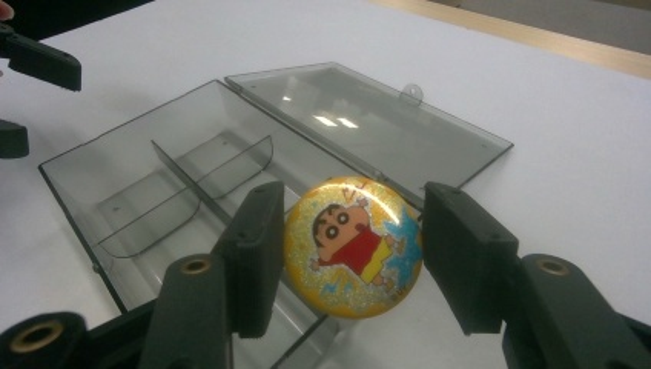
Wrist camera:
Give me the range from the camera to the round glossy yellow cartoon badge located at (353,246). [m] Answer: Roughly 0.086 meters from the viewpoint.
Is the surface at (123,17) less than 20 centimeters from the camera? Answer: No
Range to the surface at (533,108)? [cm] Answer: About 27.7 centimeters.
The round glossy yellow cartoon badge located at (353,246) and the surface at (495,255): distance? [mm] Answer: Just about 33 millimeters.
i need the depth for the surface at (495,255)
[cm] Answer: Roughly 6.8 centimeters from the viewpoint.
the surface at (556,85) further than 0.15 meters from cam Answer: Yes
